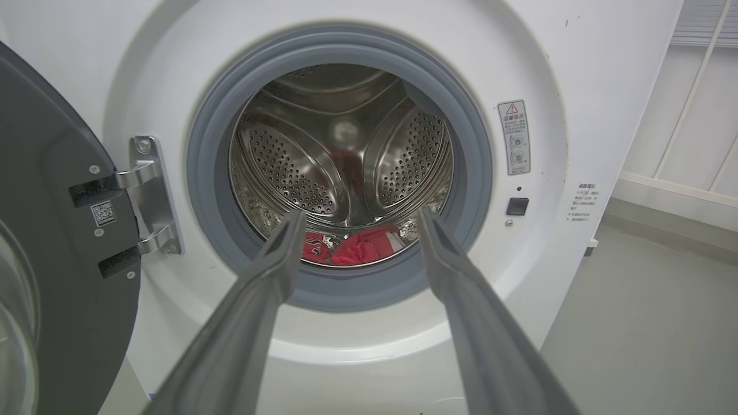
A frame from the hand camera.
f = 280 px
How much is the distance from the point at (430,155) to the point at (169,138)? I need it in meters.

That's roughly 0.621 m.

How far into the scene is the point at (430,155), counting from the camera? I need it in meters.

I'd estimate 0.779 m.

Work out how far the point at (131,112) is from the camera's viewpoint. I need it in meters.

0.271 m.

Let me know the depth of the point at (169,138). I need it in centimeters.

28.8 cm or so.

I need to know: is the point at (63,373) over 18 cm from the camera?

yep

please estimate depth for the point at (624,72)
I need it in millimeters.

261 mm or so.

